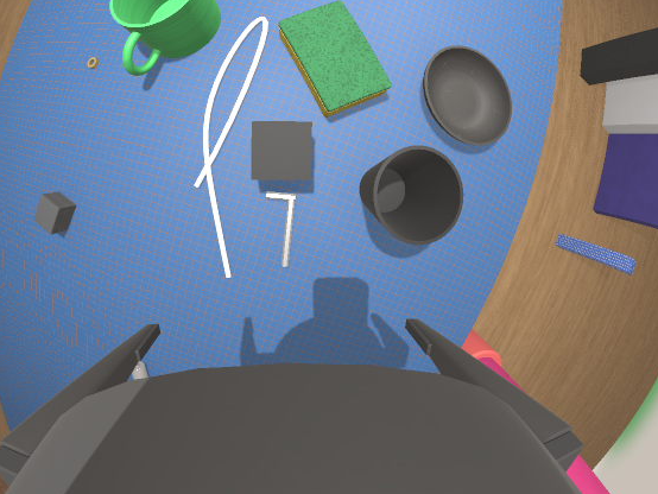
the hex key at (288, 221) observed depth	0.31 m.
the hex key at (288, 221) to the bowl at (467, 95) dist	0.25 m.
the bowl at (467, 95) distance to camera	0.30 m.
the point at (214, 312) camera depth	0.33 m.
